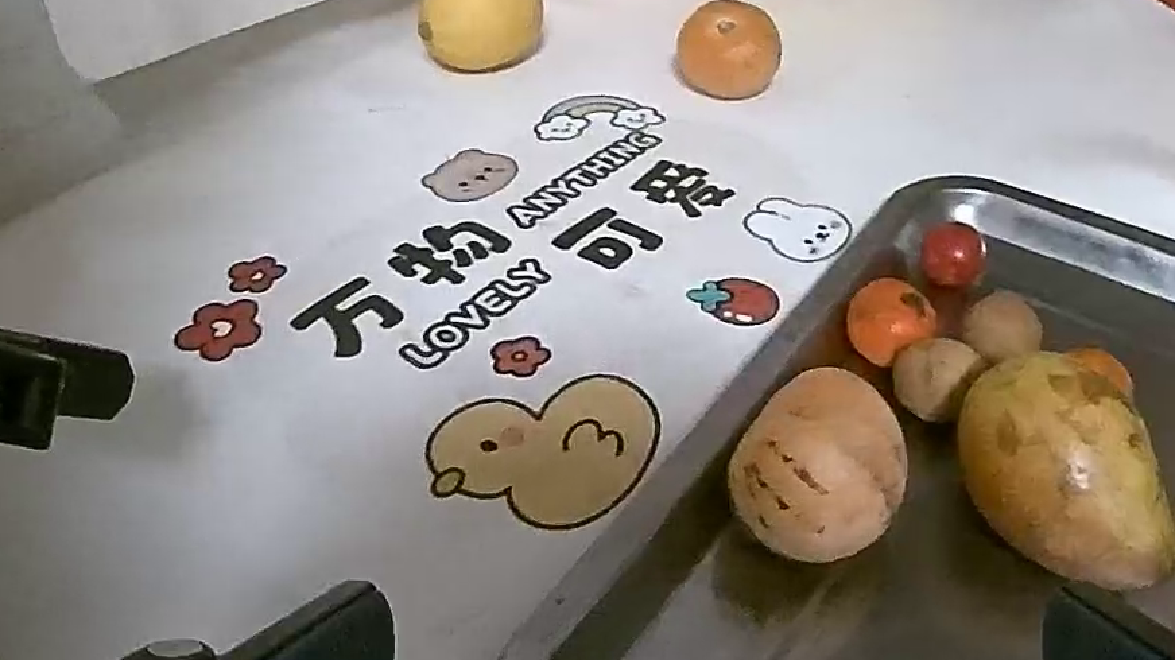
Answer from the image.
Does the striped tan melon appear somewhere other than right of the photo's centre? No.
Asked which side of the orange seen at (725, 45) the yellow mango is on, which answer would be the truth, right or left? Right.
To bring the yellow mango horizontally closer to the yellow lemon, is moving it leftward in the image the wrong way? No.
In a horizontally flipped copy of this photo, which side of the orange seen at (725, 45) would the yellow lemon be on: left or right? Right.
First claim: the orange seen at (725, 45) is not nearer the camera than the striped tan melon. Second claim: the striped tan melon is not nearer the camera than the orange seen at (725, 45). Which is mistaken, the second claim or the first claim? The second claim.
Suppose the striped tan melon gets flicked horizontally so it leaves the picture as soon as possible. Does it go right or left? Right.
